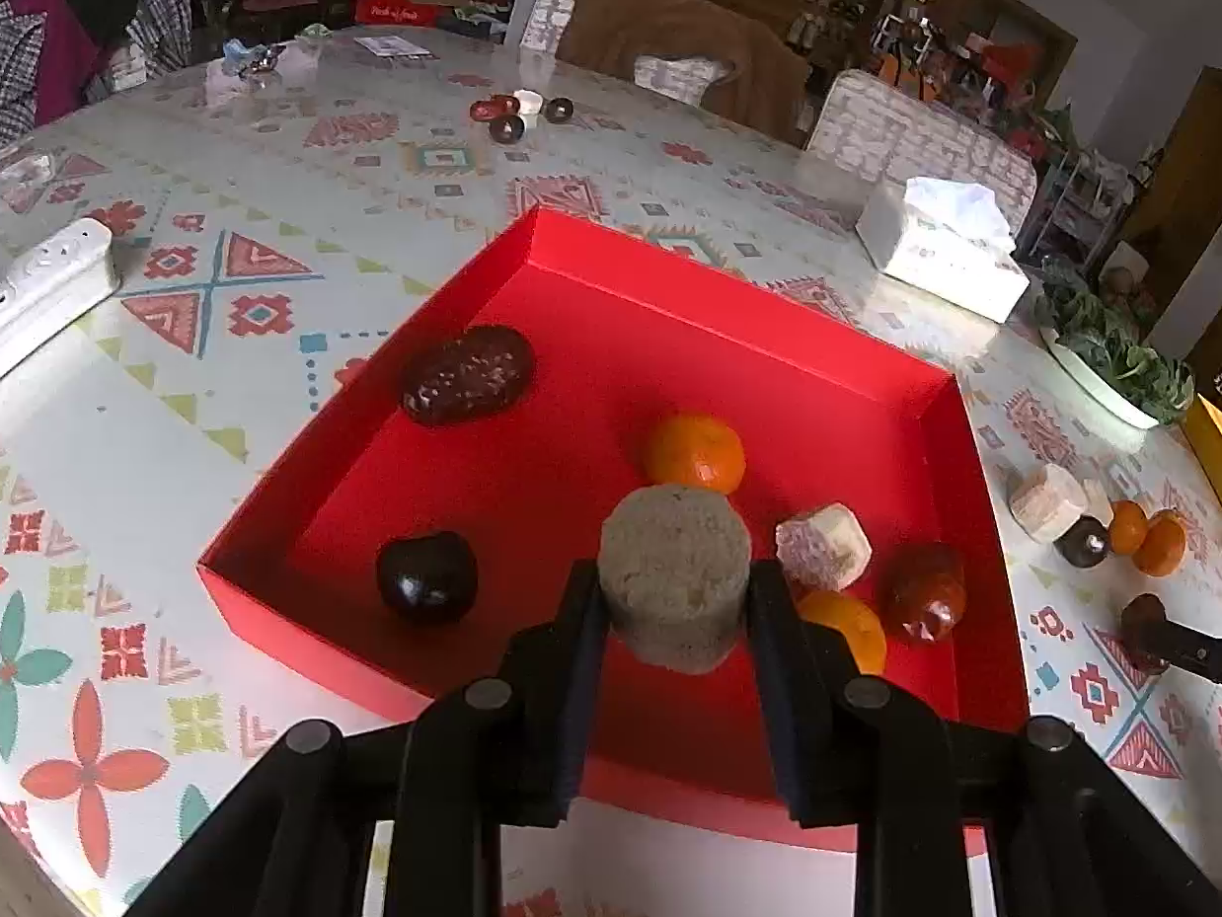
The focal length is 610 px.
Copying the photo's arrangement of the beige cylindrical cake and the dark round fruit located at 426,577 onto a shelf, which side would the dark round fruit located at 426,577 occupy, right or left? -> left
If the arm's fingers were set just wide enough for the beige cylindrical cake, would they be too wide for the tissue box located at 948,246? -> no
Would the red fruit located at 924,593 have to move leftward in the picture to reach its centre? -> yes
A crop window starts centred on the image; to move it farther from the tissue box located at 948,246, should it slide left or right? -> left
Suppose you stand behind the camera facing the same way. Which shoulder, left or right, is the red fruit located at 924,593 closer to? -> right
